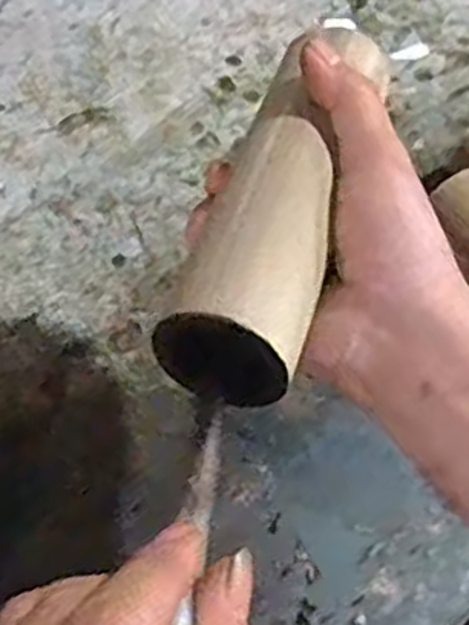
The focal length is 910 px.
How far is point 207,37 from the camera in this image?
708mm

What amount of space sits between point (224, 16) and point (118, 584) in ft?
1.90

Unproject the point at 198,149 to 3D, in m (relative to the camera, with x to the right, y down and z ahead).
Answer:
(-0.026, -0.114, 0.644)

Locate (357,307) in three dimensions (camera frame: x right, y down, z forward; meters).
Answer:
(0.046, -0.002, 0.348)

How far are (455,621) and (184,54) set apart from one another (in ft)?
1.45

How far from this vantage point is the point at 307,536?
1.635 ft

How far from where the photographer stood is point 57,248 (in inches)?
23.15

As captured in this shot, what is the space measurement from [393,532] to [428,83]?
35.6 centimetres

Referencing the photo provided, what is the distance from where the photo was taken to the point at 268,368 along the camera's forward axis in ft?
1.04

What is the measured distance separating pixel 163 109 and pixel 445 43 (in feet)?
0.76

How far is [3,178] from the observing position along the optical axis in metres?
0.61

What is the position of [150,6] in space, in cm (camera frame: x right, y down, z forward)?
(-6.6, -23.7, 71.7)

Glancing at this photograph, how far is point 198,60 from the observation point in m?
0.69

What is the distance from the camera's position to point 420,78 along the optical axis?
0.70 meters

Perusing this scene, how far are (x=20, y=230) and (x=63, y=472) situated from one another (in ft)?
0.56

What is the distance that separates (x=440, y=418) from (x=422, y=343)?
28 mm

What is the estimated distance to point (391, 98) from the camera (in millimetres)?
687

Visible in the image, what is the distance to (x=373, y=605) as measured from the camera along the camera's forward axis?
476 millimetres
